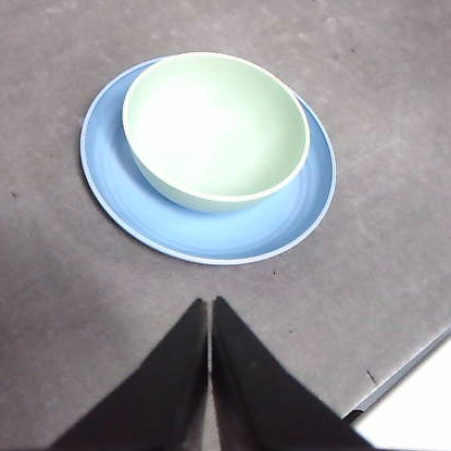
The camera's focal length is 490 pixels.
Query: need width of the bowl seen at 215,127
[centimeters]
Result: 13.6
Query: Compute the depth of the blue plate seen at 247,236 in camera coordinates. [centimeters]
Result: 37.1
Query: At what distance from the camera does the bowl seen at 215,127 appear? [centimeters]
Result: 42.4
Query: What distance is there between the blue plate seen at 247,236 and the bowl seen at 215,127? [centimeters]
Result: 10.6
